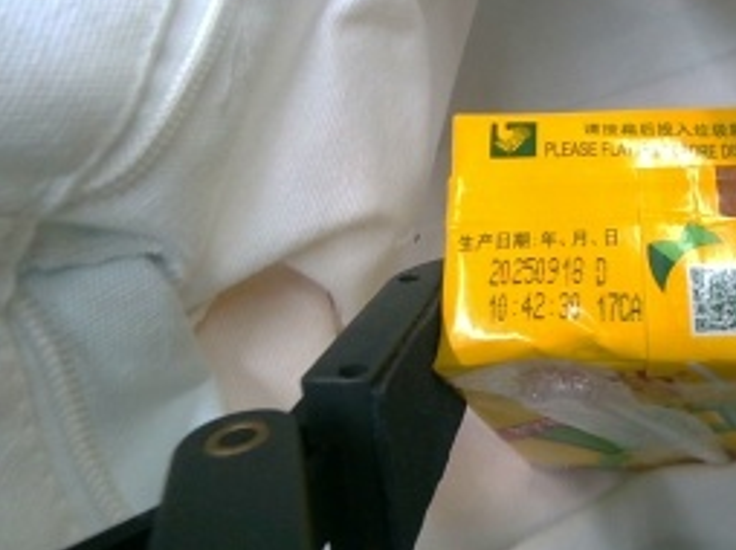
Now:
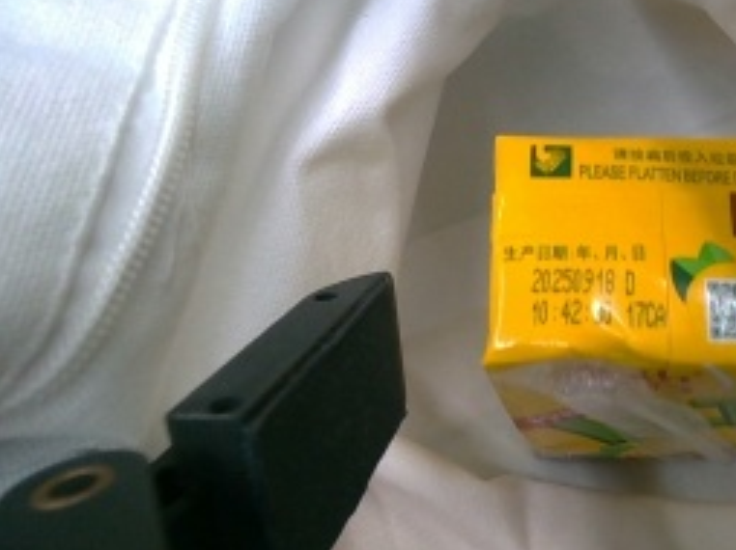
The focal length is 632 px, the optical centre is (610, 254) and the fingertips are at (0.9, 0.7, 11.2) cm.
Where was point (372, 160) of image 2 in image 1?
[402, 29]
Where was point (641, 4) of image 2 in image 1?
out of view
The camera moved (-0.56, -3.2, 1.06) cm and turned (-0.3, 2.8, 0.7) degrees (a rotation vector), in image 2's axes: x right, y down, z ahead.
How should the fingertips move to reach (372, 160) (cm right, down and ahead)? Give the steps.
Same point in image 1: (402, 29)
Lens distortion: small
With the camera's turn undone = (402, 29) rotated by (0.3, -2.8, -0.7) degrees = (364, 24)
Shift in y = 24 - 160 = -136 px
Pixels from centre = 24 - 254 = -230 px
Depth = (focal length * move down - pixels from centre * move ahead) / shift = (632 * (-3.2) - (-230) * 1.06) / (-136) = (-2022.4 - (-243.8)) / (-136) = -1778.6 / (-136) = 13.1 cm
Right of the camera = (x - centre x) * depth / focal length = (372 - 610) * 13.1 / 632 = -4.9 cm
Down from the camera = (y - centre y) * depth / focal length = (160 - 254) * 13.1 / 632 = -1.9 cm
From the fingertips = (right, down, depth) - fingertips = (-4.9, -1.9, 13.1) - (0.9, 0.7, 11.2) = (-5.8, -2.6, 1.9) cm
Between the fingers? no
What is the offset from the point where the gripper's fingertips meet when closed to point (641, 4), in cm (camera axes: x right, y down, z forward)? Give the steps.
Same point in image 1: out of view, so can't triangulate
Estimated depth ~ 25.9 cm
Right of the camera = (x - centre x) * depth / focal length = (641 - 610) * 25.9 / 632 = 1.3 cm
Down from the camera = (y - centre y) * depth / focal length = (4 - 254) * 25.9 / 632 = -10.2 cm
From the fingertips = (right, down, depth) - fingertips = (1.3, -10.2, 25.9) - (0.9, 0.7, 11.2) = (0.4, -10.9, 14.7) cm
Between the fingers? no
